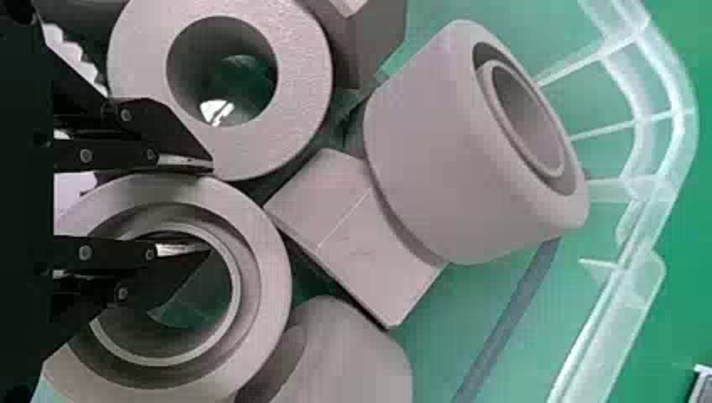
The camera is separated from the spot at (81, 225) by 5.3 inches.
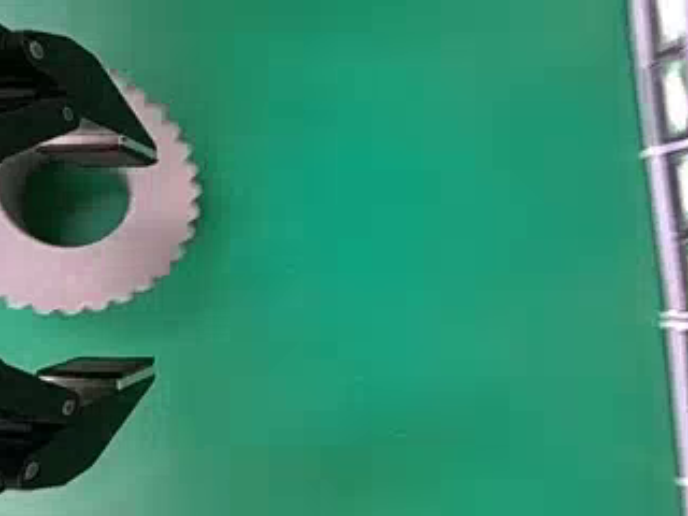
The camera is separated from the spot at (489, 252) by 14.2 inches.
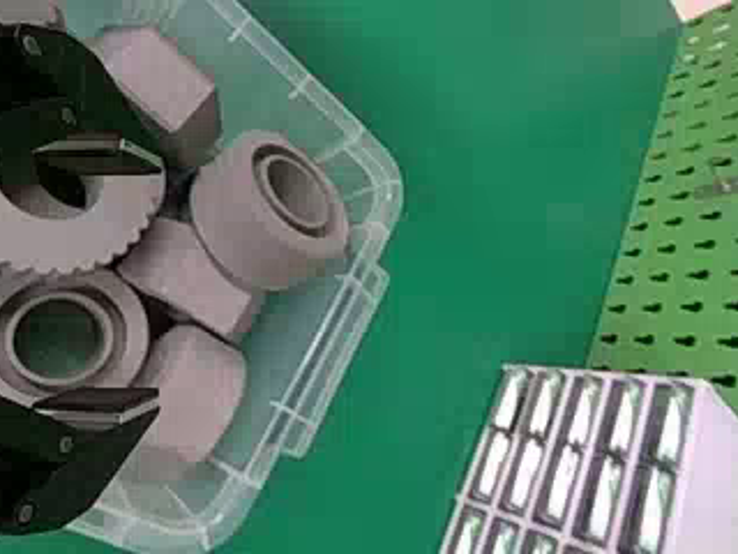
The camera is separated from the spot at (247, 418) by 12.2 inches.
